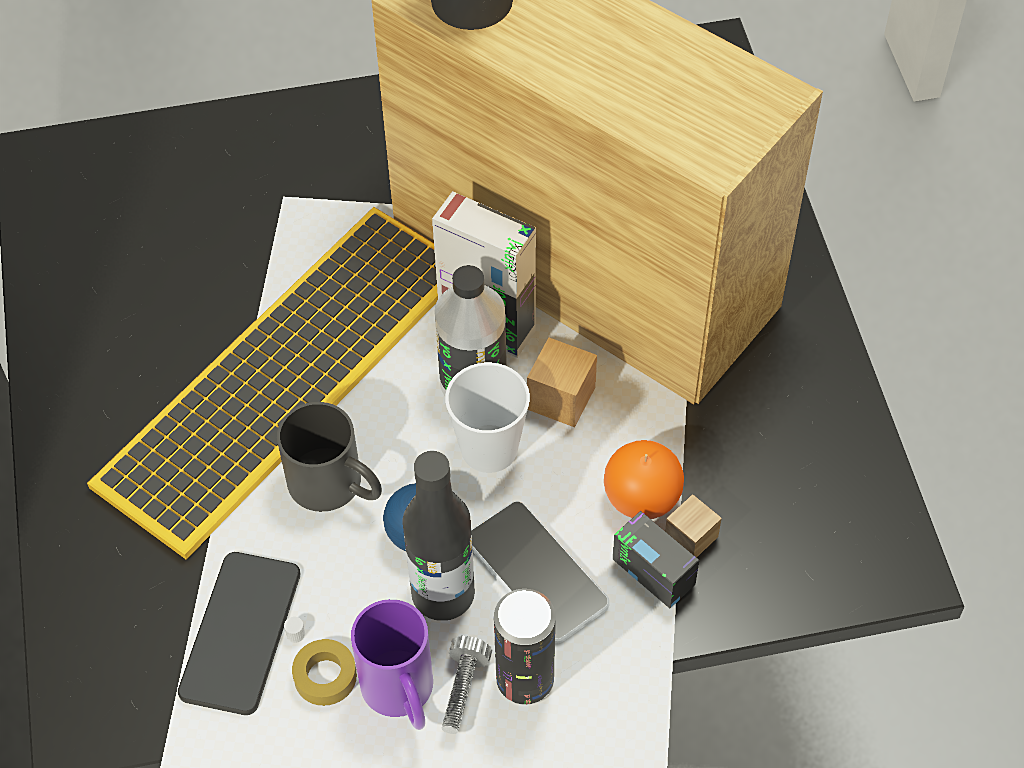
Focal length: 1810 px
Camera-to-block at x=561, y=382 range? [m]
1.77 meters
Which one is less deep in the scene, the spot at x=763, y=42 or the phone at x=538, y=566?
the phone at x=538, y=566
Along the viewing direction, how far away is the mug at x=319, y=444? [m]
1.79 meters
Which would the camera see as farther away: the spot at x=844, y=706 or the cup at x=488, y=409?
the spot at x=844, y=706
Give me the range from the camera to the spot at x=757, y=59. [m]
1.64 meters
